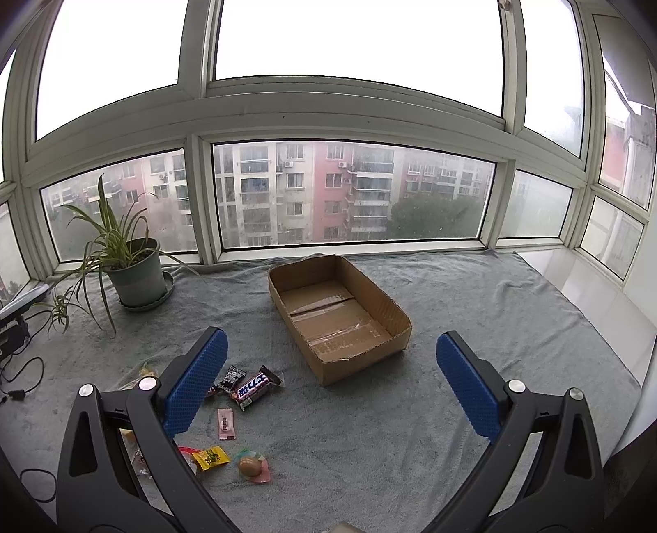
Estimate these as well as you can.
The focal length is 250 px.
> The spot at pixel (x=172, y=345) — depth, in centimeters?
~37.0 centimeters.
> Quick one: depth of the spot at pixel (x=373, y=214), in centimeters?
~67.3 centimeters.
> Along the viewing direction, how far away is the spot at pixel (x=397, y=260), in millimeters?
~672 millimeters.
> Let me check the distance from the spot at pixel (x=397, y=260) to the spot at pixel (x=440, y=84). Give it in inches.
~20.4 inches.
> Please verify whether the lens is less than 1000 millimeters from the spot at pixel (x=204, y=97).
Yep.
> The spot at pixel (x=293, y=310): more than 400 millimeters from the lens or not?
Yep.
